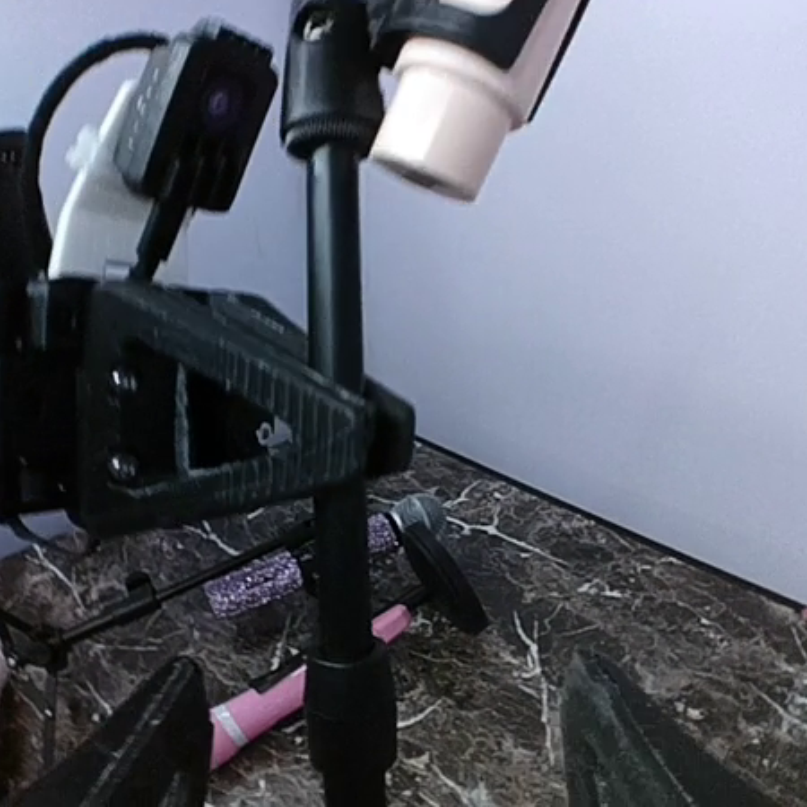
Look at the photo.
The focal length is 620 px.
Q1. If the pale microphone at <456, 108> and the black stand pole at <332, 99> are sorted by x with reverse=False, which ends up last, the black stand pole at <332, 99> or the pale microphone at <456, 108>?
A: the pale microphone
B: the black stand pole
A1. A

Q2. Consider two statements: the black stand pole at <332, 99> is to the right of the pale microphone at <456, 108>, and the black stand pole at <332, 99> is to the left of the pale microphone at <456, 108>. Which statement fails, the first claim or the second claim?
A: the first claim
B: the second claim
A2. A

